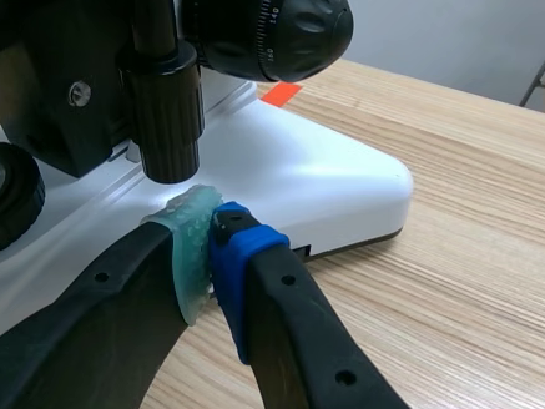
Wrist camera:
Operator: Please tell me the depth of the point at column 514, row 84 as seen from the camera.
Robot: 47.9 in.
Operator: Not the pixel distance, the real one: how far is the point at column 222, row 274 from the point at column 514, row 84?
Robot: 51.0 in.
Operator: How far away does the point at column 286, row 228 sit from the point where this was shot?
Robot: 9.2 in.
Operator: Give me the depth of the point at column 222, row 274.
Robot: 4.5 in.
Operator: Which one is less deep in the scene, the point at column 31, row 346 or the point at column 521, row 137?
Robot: The point at column 31, row 346.
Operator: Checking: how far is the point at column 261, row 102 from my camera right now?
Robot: 10.7 in.
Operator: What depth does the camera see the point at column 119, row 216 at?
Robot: 7.7 in.
